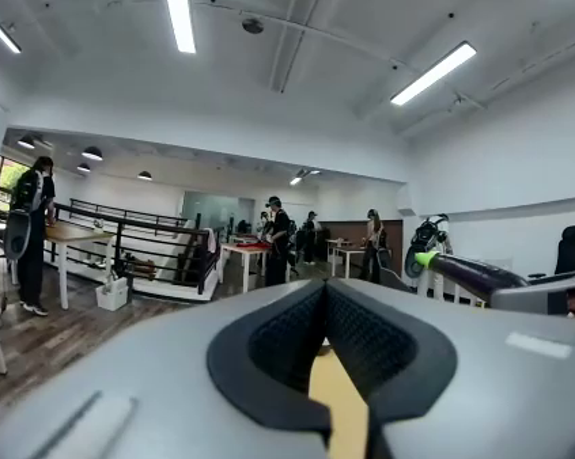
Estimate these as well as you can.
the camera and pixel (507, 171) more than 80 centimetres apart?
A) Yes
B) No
A) Yes
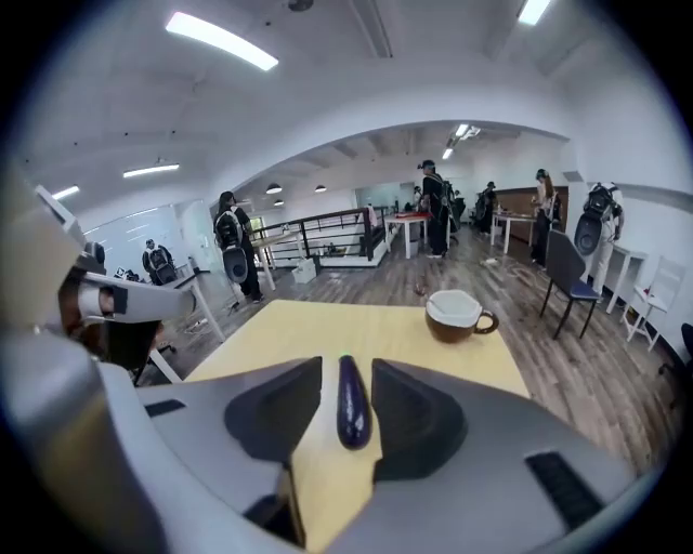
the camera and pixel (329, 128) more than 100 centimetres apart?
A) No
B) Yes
B) Yes
